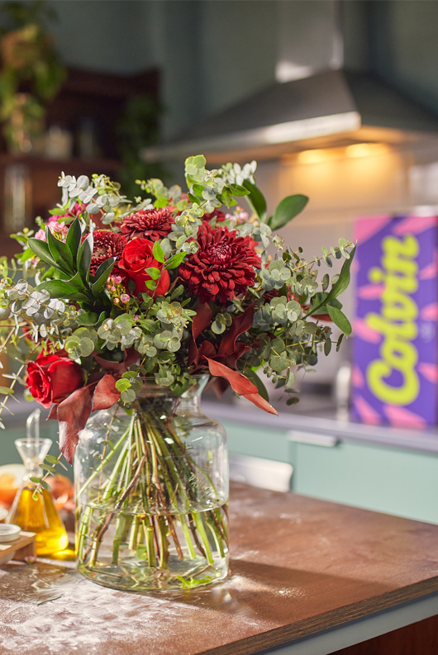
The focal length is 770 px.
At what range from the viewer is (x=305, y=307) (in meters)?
1.08

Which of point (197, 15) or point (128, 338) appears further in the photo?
point (197, 15)

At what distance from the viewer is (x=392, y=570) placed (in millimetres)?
1051

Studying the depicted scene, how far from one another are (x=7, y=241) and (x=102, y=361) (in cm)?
259

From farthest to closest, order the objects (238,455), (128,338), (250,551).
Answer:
(238,455)
(250,551)
(128,338)

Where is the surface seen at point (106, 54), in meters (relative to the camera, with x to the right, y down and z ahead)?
(-0.55, -1.34, 3.78)

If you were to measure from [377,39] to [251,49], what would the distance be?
2.30 feet

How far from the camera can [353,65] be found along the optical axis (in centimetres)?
287

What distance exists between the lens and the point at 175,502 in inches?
39.5

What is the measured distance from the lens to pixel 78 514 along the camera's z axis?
1.06m

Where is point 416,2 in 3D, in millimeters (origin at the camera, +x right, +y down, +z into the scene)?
(744, -1220, 2889)

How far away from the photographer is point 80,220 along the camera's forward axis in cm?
100

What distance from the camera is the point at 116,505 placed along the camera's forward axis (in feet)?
3.31

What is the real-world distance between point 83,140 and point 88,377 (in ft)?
9.26

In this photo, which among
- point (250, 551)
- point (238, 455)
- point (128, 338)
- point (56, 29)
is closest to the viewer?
point (128, 338)

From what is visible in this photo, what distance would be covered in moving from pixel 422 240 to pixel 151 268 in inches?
72.4

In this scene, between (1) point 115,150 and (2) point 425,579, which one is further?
(1) point 115,150

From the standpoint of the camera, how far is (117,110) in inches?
151

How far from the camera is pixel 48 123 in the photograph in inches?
144

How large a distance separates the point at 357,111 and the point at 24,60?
154 centimetres

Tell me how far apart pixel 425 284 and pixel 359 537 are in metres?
1.51

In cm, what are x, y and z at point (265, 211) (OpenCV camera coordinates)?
(7, -18, 120)

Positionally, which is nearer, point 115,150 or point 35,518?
point 35,518
